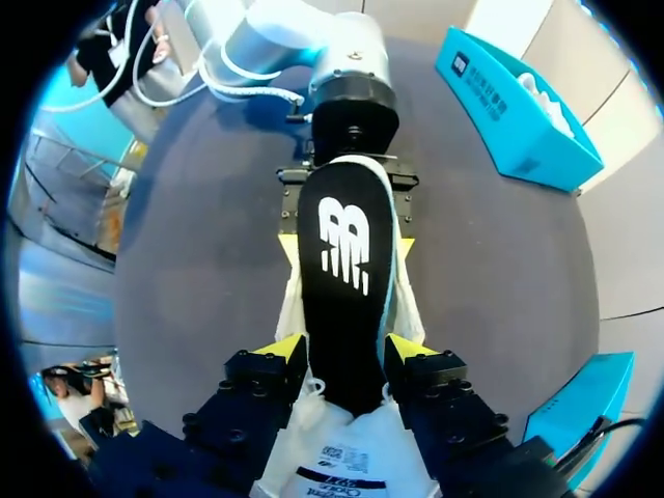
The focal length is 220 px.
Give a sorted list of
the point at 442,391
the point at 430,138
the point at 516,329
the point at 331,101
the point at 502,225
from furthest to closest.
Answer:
the point at 430,138 → the point at 502,225 → the point at 516,329 → the point at 331,101 → the point at 442,391

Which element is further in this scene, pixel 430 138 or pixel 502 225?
pixel 430 138

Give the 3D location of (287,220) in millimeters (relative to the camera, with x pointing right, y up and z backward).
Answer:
(-51, 30, -182)

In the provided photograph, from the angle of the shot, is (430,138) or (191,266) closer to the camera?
(191,266)

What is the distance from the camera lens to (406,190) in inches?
7.70

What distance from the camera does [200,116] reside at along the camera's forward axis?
279mm

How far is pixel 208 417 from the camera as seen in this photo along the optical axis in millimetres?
47

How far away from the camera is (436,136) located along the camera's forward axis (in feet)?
0.942

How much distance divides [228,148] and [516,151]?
43.4 cm

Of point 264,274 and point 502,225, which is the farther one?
point 502,225

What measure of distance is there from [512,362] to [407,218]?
24.7cm

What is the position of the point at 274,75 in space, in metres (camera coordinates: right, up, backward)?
(-0.096, 0.241, -0.206)

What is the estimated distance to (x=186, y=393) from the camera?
174 mm

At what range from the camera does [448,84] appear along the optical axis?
341 mm

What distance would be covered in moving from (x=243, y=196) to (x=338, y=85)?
0.582ft

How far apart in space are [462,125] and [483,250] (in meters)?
0.240

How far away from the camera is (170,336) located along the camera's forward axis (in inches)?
7.51

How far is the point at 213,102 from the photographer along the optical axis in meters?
0.291

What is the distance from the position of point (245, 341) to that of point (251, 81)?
316 millimetres

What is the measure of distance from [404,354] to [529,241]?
1.030 ft

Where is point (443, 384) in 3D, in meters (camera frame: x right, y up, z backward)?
(0.039, -0.052, -0.070)

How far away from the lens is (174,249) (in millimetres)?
218

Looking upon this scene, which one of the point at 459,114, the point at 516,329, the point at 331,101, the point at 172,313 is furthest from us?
the point at 459,114
